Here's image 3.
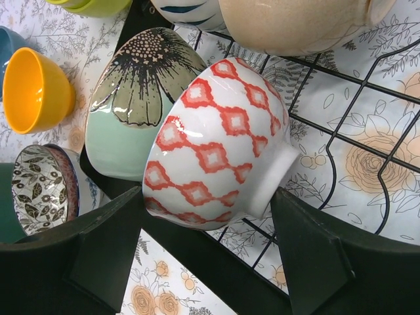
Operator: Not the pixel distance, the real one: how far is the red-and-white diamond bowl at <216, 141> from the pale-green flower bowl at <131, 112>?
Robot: 6.0 cm.
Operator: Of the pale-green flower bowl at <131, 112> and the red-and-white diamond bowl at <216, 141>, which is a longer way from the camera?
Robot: The pale-green flower bowl.
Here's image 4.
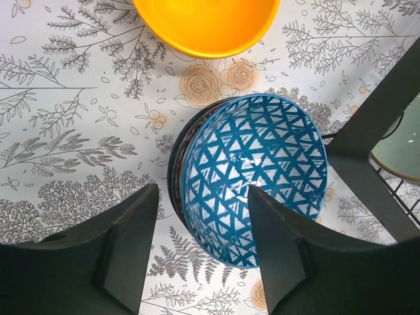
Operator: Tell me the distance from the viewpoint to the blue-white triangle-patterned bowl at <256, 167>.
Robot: 22.2 cm.
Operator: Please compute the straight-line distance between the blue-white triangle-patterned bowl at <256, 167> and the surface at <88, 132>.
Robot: 14.8 cm.
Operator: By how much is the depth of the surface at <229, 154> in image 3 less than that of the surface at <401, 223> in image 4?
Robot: 12.5 cm.
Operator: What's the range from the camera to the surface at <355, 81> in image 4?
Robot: 28.1 cm.
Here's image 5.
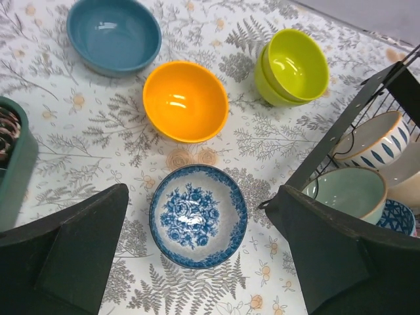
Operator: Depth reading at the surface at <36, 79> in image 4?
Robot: 20.6 cm.
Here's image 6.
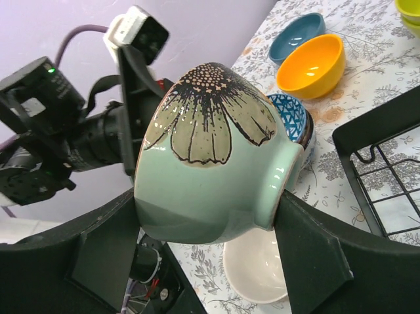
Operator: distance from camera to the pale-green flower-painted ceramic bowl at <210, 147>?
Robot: 11.4 cm.
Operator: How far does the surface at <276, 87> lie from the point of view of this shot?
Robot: 53.1 cm.
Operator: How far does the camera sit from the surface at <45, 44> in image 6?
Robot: 57.5 cm.
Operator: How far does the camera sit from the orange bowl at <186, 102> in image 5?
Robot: 36.0 cm.
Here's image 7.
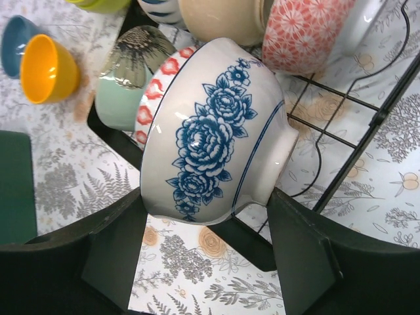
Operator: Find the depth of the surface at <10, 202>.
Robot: 49.0 cm.
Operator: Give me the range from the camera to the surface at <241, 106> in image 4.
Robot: 16.8 cm.
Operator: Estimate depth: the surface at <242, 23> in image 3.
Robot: 13.5 cm.
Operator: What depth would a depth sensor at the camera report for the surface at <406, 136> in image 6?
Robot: 29.6 cm.
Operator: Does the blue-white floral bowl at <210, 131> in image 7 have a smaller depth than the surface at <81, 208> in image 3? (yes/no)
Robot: Yes.
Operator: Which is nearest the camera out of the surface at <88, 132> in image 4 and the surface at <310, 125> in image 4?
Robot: The surface at <310, 125> in image 4.
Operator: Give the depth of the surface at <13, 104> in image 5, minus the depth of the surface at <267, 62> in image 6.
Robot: -38.0 cm.
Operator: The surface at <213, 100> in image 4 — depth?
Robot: 24.4 cm.
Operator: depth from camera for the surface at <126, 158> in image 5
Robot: 33.9 cm.
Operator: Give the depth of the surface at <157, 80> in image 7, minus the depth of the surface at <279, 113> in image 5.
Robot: -23.4 cm.
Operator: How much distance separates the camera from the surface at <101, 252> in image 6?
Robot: 8.9 cm.
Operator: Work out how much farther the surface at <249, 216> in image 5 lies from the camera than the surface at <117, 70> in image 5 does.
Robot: 5.7 cm.
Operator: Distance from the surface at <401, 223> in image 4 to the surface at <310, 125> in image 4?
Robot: 15.5 cm.
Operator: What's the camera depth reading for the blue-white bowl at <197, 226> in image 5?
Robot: 33.8 cm.
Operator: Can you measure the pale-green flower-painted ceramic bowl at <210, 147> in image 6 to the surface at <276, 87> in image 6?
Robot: 46.2 cm.
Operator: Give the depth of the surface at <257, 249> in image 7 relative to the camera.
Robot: 24.9 cm.
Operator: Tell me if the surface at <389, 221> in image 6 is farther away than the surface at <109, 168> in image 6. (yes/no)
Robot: No.
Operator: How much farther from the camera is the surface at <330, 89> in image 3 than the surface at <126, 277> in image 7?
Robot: 8.6 cm.
